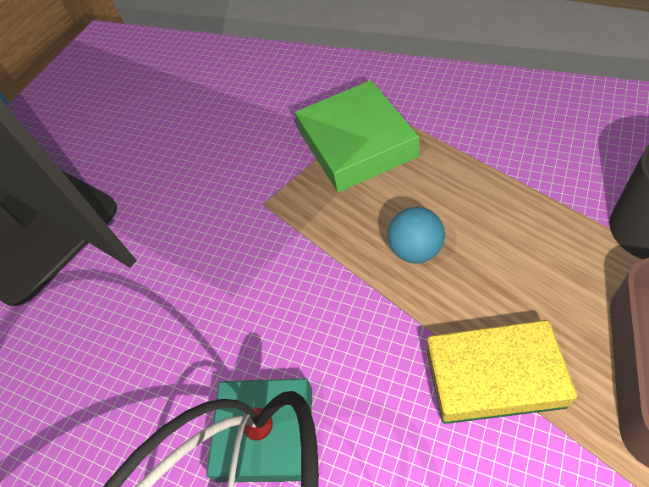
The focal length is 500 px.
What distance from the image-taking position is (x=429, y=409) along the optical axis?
0.439 meters

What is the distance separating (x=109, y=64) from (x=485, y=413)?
2.492 ft

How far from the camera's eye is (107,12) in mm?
1166

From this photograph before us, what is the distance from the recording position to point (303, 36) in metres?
1.858

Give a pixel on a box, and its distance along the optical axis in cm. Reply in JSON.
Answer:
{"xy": [357, 135], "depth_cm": 59.0}

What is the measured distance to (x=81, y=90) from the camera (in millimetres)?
788

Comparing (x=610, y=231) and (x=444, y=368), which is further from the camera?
(x=610, y=231)

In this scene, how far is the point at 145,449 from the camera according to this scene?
0.195 m

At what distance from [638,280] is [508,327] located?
0.133 metres

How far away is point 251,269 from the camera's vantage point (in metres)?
0.550

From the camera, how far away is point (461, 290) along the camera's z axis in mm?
497

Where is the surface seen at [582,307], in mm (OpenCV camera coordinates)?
(239, 60, 468)

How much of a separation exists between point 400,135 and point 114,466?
444 millimetres

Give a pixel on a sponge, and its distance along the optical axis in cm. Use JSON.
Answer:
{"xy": [499, 372], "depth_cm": 41.5}

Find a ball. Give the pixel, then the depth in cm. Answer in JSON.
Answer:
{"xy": [415, 235], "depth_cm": 47.9}

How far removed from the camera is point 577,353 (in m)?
0.446

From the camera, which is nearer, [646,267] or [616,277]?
[646,267]

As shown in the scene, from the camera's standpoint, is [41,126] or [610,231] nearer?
[610,231]

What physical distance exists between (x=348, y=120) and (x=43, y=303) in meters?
0.408

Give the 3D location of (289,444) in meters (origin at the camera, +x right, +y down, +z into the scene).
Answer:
(-0.028, 0.163, 0.409)
